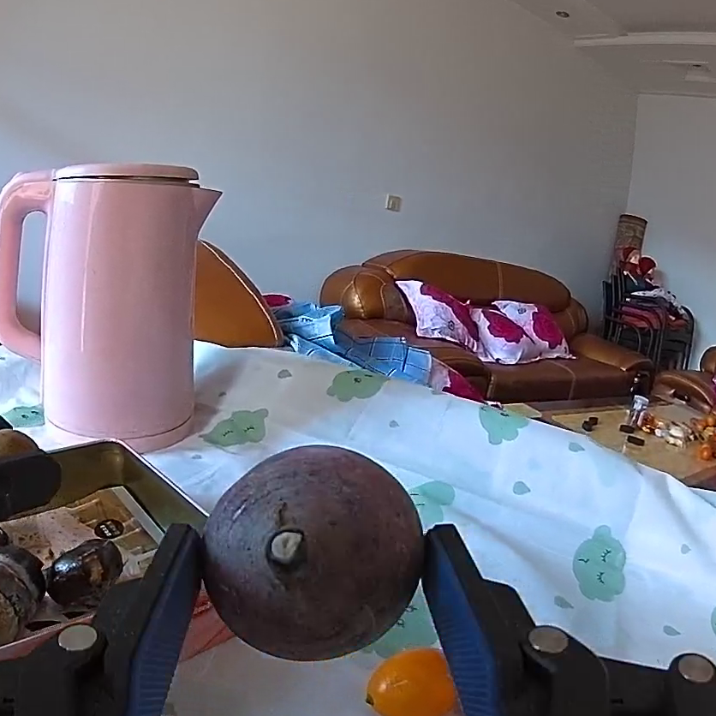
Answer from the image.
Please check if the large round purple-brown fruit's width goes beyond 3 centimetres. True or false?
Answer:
true
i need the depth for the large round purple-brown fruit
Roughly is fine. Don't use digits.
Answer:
ten centimetres
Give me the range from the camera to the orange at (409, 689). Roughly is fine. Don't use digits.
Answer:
nineteen centimetres
